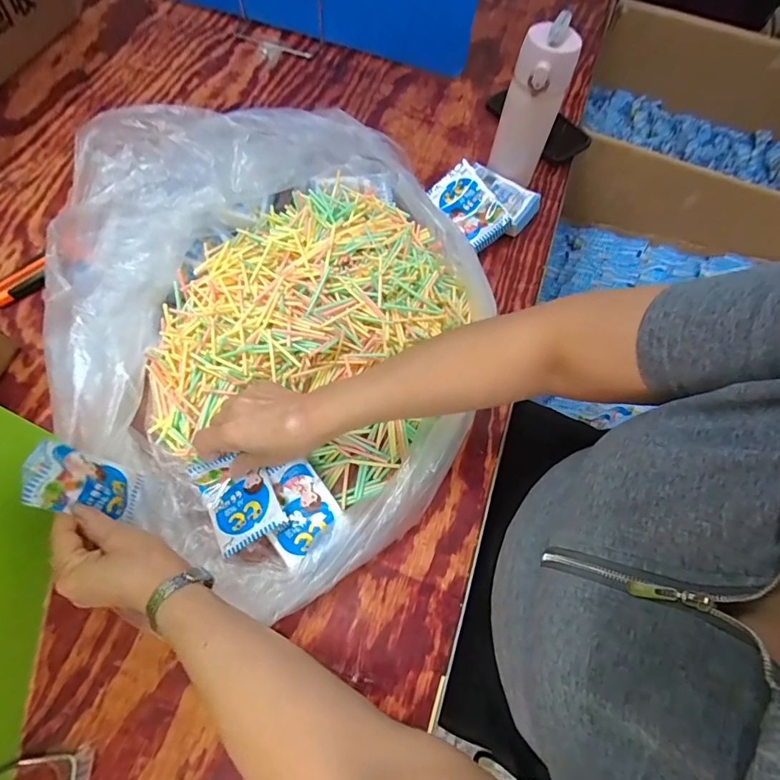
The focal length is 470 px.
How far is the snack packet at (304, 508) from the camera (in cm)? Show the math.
Endpoints: (293, 462), (293, 568)
Physical span ≈ 10.4 cm
Span in the image = 568 - 462 = 106 px
Depth = focal length * physical span / span in the image = 470 * 10.4 / 106 = 46.1 cm
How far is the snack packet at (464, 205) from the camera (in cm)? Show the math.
Endpoints: (445, 175), (499, 237)
Physical span ≈ 10.9 cm
Span in the image = sqrt((499 - 445)^2 + (237 - 175)^2) = 82 px
Depth = focal length * physical span / span in the image = 470 * 10.9 / 82 = 62.5 cm
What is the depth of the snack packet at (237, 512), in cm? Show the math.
Endpoints: (193, 460), (236, 553)
Physical span ≈ 10.0 cm
Span in the image = sqrt((236 - 193)^2 + (553 - 460)^2) = 102 px
Depth = focal length * physical span / span in the image = 470 * 10.0 / 102 = 46.1 cm
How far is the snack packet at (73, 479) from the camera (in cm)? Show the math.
Endpoints: (22, 468), (139, 494)
Physical span ≈ 10.8 cm
Span in the image = sqrt((139 - 22)^2 + (494 - 468)^2) = 120 px
Depth = focal length * physical span / span in the image = 470 * 10.8 / 120 = 42.3 cm
